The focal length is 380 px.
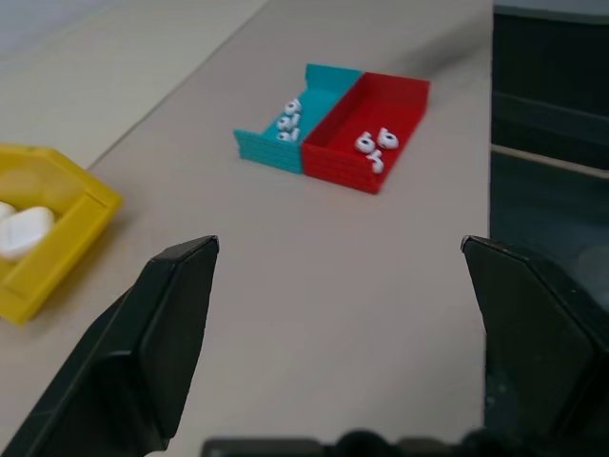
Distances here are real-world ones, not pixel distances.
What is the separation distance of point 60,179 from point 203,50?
32.9 centimetres

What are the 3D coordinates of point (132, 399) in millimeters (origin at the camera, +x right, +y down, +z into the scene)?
(-28, 28, 61)

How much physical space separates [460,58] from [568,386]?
48.6 cm

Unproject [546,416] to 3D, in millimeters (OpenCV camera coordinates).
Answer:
(44, 33, 67)

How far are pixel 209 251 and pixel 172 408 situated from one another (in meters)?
0.038

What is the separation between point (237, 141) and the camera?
0.355 m

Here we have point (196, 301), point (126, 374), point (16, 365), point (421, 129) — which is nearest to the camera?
point (126, 374)

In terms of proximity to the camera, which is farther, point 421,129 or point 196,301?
point 421,129

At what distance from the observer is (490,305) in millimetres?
88

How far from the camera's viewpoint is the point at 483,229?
27.7 cm

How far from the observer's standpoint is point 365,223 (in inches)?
11.51

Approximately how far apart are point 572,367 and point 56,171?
1.112 feet

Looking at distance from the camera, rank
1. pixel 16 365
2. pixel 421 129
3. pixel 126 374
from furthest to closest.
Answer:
1. pixel 421 129
2. pixel 16 365
3. pixel 126 374

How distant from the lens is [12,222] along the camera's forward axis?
0.313 metres

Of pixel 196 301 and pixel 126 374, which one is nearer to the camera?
pixel 126 374

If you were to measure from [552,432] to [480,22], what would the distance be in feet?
1.980

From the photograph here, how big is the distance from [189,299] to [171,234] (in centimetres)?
23.8

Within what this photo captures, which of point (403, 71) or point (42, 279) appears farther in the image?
point (403, 71)

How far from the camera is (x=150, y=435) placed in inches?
2.63

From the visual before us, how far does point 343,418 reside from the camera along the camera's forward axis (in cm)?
19.9

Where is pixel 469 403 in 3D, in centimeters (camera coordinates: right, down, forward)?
(8.8, 9.2, 19.7)

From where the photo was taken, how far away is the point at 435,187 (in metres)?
0.313

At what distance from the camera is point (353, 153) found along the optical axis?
13.74 inches
